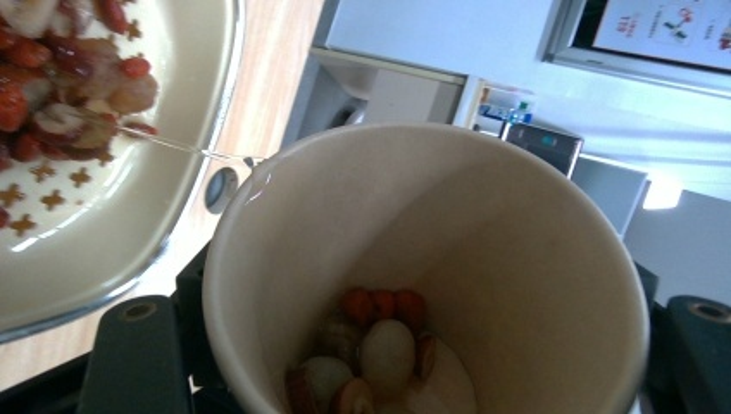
**Question:** Estimate the camera's range to the paper cup at x=431, y=259.
**Answer:** approximately 0.122 metres

**Question:** Estimate how far from the lens point x=700, y=288 is.
**Answer:** approximately 1.818 metres

**Question:** Say which is nearer to the lens: point x=106, y=221 or point x=371, y=30.
**Answer:** point x=106, y=221

**Question:** If I'm looking through this camera, how far away is point x=18, y=119?
**Answer:** approximately 0.090 metres

**Question:** I'd like to know the distance between point x=106, y=221 and the paper cup at x=431, y=259.
**Answer:** approximately 0.120 metres

